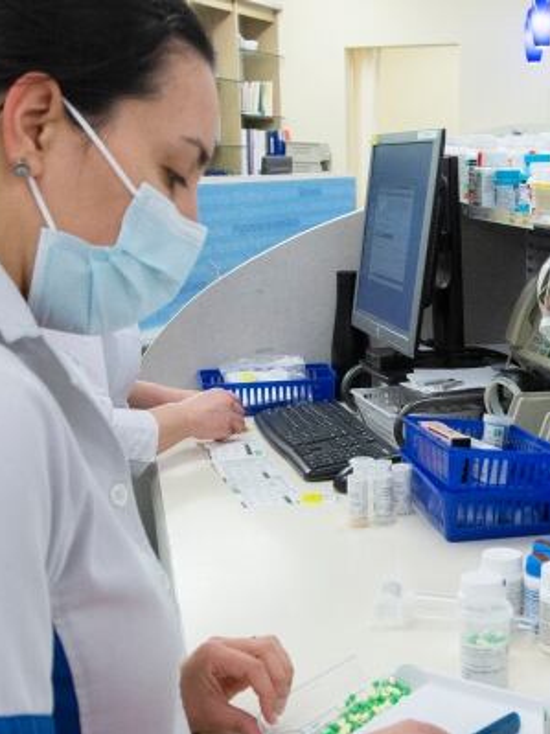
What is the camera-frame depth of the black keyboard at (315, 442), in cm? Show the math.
Edges: (253, 417), (394, 452)
Physical size across the view ≈ 32.6 cm
Size in the image = √((394 − 253)² + (452 − 417)²) = 145 px
Focal length ≈ 1000 px
Distance = focal length × physical size / size in the image = 1000 × 32.6 / 145 = 224.8 cm
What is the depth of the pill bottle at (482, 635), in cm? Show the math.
Edges: (485, 568), (485, 683)
Physical size across the view ≈ 14.1 cm
Size in the image = 683 − 568 = 115 px
Distance = focal length × physical size / size in the image = 1000 × 14.1 / 115 = 122.6 cm
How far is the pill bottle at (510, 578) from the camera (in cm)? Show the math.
Edges: (517, 548), (515, 617)
Physical size across the view ≈ 9.5 cm
Size in the image = √((517 − 515)² + (617 − 548)²) = 69 px
Distance = focal length × physical size / size in the image = 1000 × 9.5 / 69 = 137.7 cm
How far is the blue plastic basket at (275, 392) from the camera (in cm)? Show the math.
Edges: (201, 388), (336, 381)
Physical size across the view ≈ 36.2 cm
Size in the image = √((336 − 201)² + (388 − 381)²) = 135 px
Distance = focal length × physical size / size in the image = 1000 × 36.2 / 135 = 268.1 cm
